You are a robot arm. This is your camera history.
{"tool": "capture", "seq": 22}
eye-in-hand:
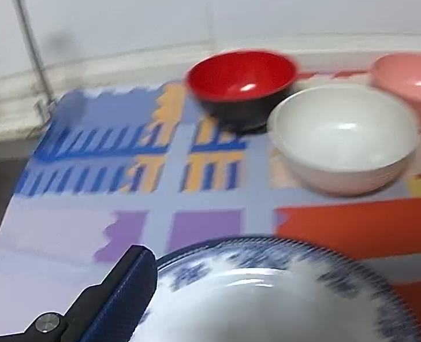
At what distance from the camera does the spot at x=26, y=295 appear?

about 26.8 cm

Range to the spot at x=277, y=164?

about 34.0 cm

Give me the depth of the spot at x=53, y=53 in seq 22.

about 49.9 cm

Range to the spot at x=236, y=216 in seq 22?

about 29.8 cm

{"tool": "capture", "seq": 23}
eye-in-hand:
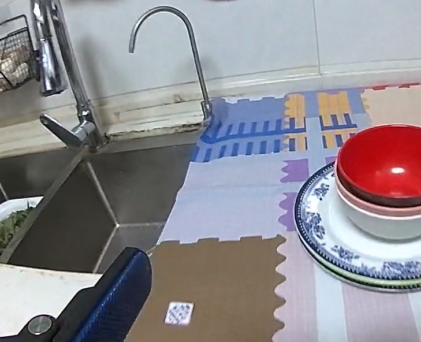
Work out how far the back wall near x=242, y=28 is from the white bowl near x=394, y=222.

about 51.3 cm

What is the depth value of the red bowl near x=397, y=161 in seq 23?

about 33.8 cm

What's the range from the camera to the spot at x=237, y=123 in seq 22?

about 35.8 cm

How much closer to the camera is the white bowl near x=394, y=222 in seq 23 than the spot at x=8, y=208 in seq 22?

8.6 cm

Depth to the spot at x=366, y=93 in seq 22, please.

about 31.8 cm

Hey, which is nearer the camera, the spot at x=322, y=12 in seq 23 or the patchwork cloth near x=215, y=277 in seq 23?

the patchwork cloth near x=215, y=277 in seq 23

